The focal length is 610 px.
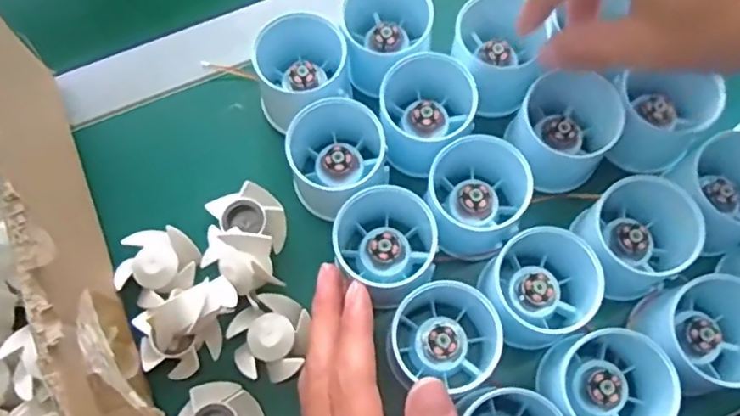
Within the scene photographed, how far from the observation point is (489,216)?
0.332m

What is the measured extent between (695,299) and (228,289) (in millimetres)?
244

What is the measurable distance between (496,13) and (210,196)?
0.667 ft

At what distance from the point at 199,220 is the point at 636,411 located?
0.256 metres

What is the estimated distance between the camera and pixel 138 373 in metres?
0.315

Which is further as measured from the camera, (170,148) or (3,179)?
(170,148)

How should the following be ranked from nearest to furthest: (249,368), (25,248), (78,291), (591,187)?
(25,248) → (78,291) → (249,368) → (591,187)

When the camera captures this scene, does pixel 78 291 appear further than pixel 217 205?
No

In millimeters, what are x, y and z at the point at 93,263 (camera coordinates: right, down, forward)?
(-141, 28, 315)

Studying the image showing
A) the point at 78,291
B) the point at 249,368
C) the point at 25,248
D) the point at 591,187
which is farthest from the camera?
the point at 591,187

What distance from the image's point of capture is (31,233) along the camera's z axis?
0.235 metres

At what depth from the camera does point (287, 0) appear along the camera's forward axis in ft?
1.290

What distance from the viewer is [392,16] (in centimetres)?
38.0

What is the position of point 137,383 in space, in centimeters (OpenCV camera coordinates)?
(-11.7, 8.9, 31.1)

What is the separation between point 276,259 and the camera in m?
0.346

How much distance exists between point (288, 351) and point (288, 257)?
0.176 feet

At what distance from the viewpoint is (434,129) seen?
34.5 centimetres

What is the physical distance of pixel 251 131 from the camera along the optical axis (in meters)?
0.380

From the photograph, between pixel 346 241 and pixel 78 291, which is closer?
pixel 78 291

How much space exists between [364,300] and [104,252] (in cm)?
15.3

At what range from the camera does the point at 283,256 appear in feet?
1.140

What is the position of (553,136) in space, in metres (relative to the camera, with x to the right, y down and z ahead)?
(0.102, -0.040, 0.340)

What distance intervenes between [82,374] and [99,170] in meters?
0.167
